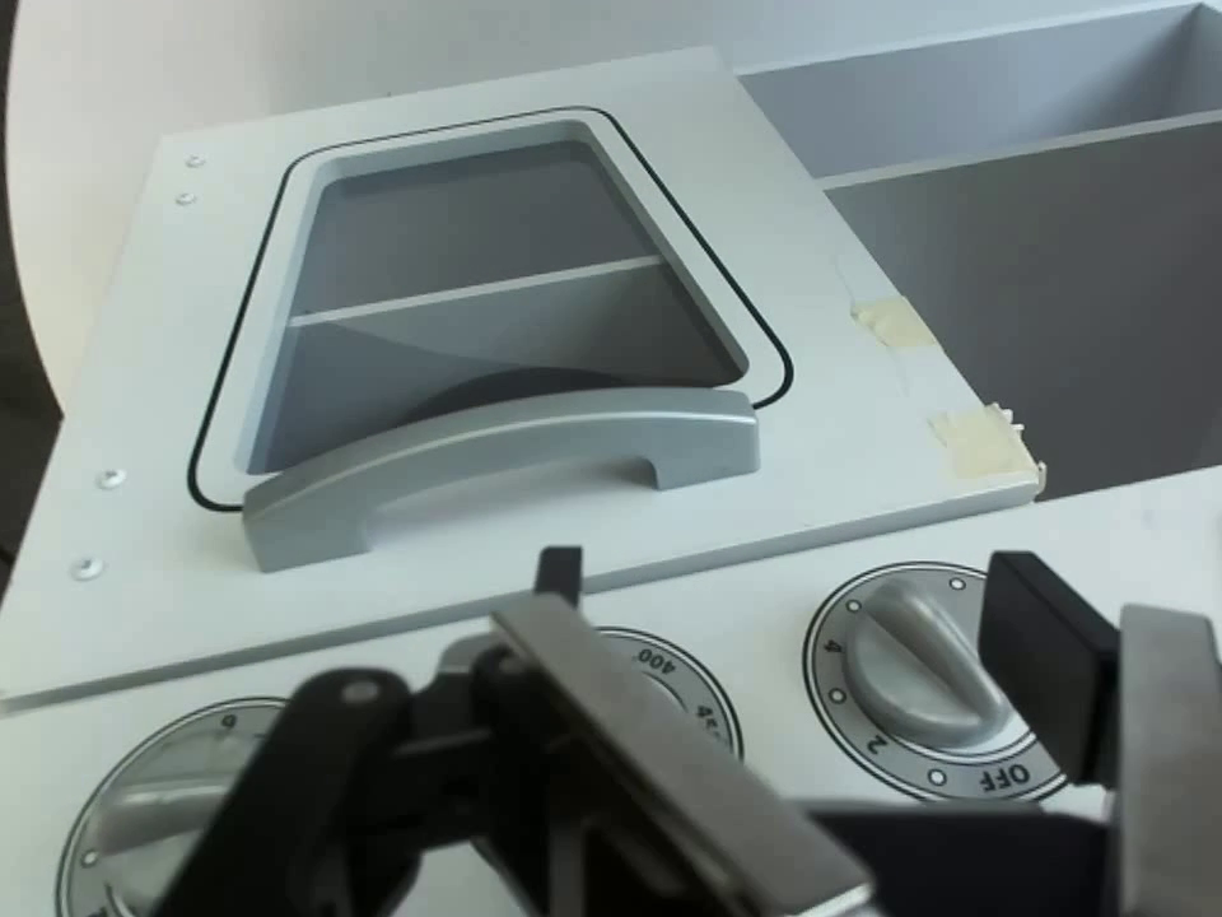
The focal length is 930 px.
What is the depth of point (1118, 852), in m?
0.082
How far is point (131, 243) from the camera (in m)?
0.341
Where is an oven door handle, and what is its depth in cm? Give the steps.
Position in the image: (681, 428)
Edge pixels: (242, 517), (754, 410)
Size in the image = √((754 - 242)² + (517 - 410)²) = 523 px
Physical size ≈ 12.1 cm
Distance = focal length · physical size / size in the image = 930 · 12.1 / 523 = 21.5 cm
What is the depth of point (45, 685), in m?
0.204
